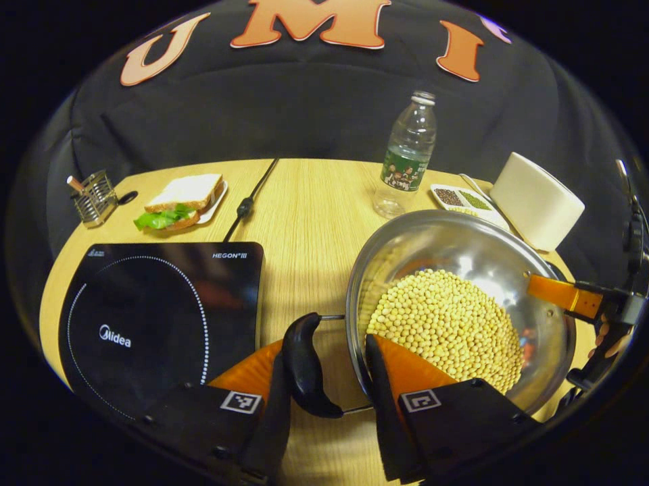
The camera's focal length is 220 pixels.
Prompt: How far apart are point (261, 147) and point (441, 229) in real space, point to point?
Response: 45.1cm.

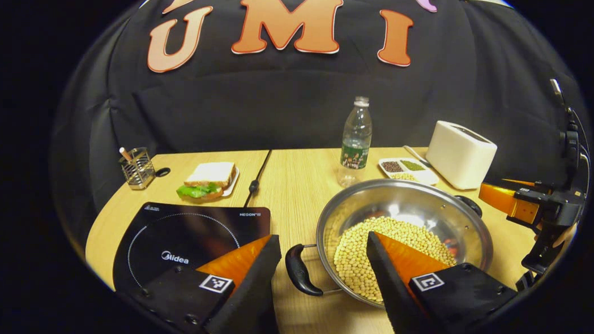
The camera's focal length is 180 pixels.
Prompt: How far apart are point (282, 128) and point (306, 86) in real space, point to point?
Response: 19.1cm.

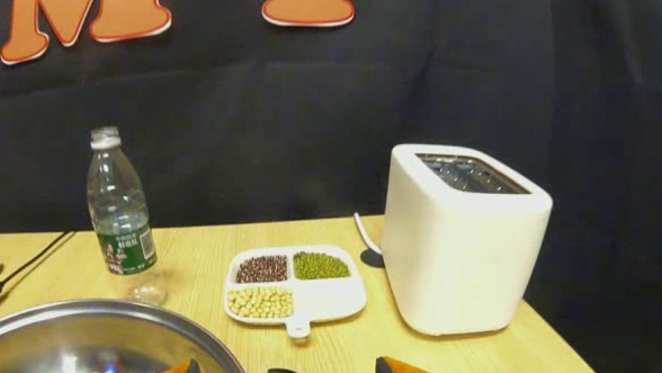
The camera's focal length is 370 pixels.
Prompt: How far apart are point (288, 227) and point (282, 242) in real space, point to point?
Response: 5.3cm.

